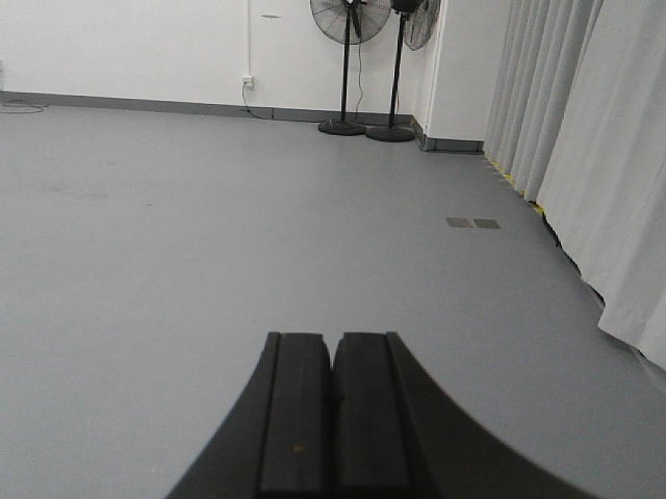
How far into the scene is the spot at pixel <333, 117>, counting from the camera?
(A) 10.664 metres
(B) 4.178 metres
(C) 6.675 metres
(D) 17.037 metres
B
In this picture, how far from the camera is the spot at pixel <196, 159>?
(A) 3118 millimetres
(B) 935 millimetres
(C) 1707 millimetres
A
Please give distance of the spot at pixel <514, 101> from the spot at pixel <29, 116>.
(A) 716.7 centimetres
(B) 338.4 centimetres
B
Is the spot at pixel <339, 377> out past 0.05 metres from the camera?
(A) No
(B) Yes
B
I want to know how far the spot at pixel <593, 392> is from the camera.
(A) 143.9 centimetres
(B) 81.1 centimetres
A
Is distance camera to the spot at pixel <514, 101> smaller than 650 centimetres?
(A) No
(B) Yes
B
